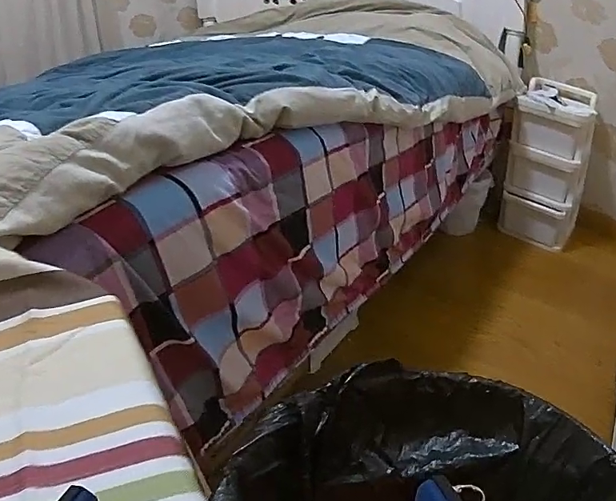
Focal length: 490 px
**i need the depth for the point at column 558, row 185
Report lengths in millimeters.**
1561

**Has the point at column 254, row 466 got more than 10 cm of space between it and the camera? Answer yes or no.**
Yes.

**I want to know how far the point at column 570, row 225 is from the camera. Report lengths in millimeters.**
1684

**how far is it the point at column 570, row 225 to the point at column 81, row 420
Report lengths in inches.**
73.3

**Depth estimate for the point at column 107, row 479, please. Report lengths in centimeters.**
16.2

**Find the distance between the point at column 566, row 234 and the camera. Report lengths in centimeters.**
166.9

